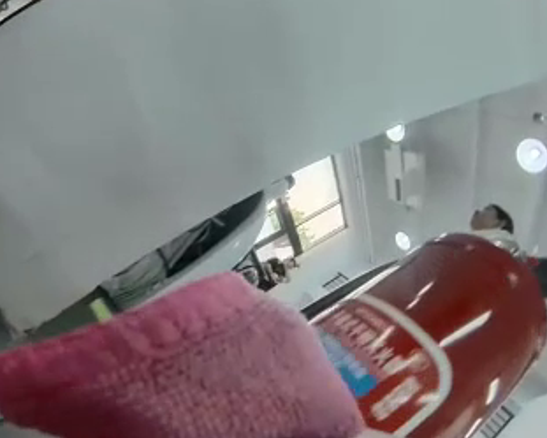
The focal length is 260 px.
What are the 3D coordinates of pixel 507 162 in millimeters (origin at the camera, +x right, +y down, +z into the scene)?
(4286, -1295, 4115)

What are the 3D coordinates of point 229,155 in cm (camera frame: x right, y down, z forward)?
(-4.7, -7.0, 29.6)

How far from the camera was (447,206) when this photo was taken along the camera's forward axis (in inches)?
220.07

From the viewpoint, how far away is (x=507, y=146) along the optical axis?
402.0 centimetres

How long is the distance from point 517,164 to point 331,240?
16.788ft

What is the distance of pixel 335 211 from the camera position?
25.596 ft

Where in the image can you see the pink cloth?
(171, 368)

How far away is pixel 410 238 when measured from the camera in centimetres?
691.3

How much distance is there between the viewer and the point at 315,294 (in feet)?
25.183

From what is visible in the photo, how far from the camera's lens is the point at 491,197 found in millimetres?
4599

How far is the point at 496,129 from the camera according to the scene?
161.74 inches

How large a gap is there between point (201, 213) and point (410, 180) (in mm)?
6759

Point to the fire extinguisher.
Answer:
(444, 340)

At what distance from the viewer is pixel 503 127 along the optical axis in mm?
3973
